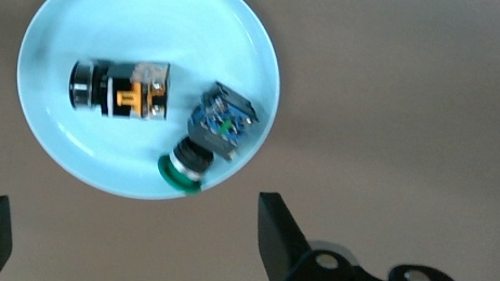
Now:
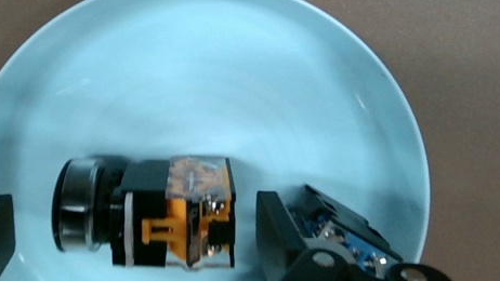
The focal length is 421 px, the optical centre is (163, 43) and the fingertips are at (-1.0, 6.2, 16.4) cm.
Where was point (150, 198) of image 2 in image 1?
[122, 81]
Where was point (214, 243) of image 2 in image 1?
[156, 106]
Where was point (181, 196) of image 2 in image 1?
[138, 81]
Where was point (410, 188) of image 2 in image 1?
[271, 86]
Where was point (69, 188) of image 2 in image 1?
[78, 76]
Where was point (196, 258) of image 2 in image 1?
[145, 113]
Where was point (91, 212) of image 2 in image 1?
[90, 89]
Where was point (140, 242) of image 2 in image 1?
[116, 104]
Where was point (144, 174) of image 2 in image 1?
[119, 70]
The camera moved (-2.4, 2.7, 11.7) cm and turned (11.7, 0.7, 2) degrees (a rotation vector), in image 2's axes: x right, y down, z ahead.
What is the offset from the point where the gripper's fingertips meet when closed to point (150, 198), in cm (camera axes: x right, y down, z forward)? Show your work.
Match in image 1: (122, 81)
Lens distortion: small
With the camera's turn undone = (122, 81) rotated by (-11.7, -0.7, -2) degrees = (118, 172)
Disparity in x = 118 - 150 = -32 px
Pixels from centre = 118 - 163 = -45 px
Depth = (focal length · move right - pixels from centre · move ahead) / disparity = (421 · (-2.4) - (-45) · 11.7) / (-32) = (-1010.4 - (-526.5)) / (-32) = -483.9 / (-32) = 15.1 cm
Right of the camera = (x - centre x) · depth / focal length = (150 - 163) · 15.1 / 421 = -0.5 cm
Down from the camera = (y - centre y) · depth / focal length = (198 - 43) · 15.1 / 421 = 5.6 cm
From the fingertips = (right, down, depth) - fingertips = (-0.5, 5.6, 15.1) - (-1.0, 6.2, 16.4) = (0.5, -0.6, -1.3) cm
Between the fingers? yes
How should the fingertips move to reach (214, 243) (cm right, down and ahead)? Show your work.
Match in image 1: (156, 106)
Lens distortion: small
With the camera's turn undone = (156, 106) rotated by (-11.7, -0.7, -2) degrees = (154, 198)
Disparity in x = 154 - 214 = -60 px
Pixels from centre = 154 - 163 = -9 px
Depth = (focal length · move right - pixels from centre · move ahead) / disparity = (421 · (-2.4) - (-9) · 11.7) / (-60) = (-1010.4 - (-105.3)) / (-60) = -905.1 / (-60) = 15.1 cm
Right of the camera = (x - centre x) · depth / focal length = (214 - 163) · 15.1 / 421 = 1.8 cm
Down from the camera = (y - centre y) · depth / focal length = (243 - 43) · 15.1 / 421 = 7.2 cm
From the fingertips = (right, down, depth) - fingertips = (1.8, 7.2, 15.1) - (-1.0, 6.2, 16.4) = (2.8, 1.0, -1.3) cm
Between the fingers? maybe
